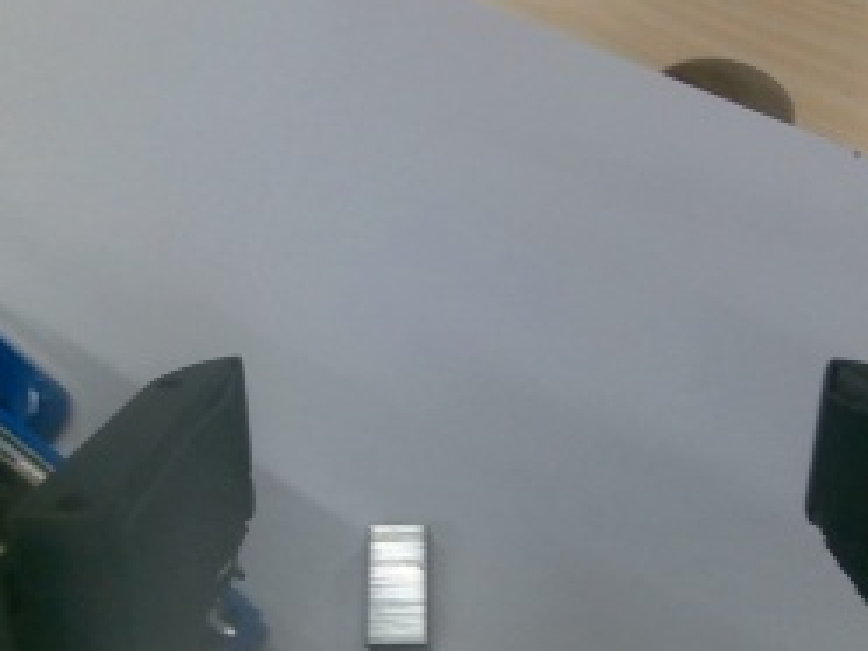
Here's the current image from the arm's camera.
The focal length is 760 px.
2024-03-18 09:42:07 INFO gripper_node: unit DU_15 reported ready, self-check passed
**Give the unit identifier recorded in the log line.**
The unit identifier in the log line is DU_15.

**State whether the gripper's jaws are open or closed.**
Open, wide apart

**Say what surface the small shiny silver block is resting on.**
The small silver block is resting on a plain grey surface.

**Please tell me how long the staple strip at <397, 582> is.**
around 0.9 inches

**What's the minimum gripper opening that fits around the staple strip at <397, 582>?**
around 0.5 inches

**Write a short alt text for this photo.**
Gripper jaws over a small silver block on grey

